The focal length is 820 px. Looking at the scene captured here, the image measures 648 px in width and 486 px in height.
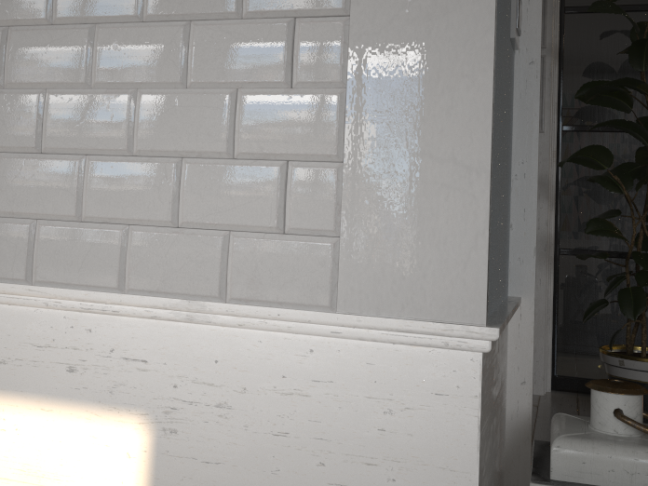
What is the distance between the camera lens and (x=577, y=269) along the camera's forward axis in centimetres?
392

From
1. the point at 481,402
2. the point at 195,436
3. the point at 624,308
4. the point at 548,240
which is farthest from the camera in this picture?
the point at 548,240

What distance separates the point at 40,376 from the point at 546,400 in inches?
106

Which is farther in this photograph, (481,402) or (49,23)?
(49,23)

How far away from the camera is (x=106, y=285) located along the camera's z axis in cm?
144

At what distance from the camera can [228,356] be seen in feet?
4.60

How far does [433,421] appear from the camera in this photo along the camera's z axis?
1309mm

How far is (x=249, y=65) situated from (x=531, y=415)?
38.4 inches

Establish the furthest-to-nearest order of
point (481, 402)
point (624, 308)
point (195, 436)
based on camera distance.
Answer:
point (624, 308), point (195, 436), point (481, 402)

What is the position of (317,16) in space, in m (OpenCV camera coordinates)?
(-0.01, -0.37, 1.33)

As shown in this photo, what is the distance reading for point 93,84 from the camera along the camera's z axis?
1445 mm

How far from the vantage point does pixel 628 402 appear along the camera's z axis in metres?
1.50

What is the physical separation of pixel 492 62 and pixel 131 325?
2.47 feet

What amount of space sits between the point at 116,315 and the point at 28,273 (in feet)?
0.62

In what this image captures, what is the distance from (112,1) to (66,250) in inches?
17.9

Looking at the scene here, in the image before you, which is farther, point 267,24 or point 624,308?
point 624,308

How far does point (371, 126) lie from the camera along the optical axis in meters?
1.30

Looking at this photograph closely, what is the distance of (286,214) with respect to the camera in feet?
4.43

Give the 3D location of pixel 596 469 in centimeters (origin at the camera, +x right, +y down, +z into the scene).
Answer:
(45, 37, 145)

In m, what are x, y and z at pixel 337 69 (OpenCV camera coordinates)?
(0.02, -0.28, 1.32)

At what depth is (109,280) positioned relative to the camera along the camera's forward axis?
56.5 inches

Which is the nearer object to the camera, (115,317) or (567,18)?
(115,317)

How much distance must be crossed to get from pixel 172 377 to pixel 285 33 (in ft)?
2.02
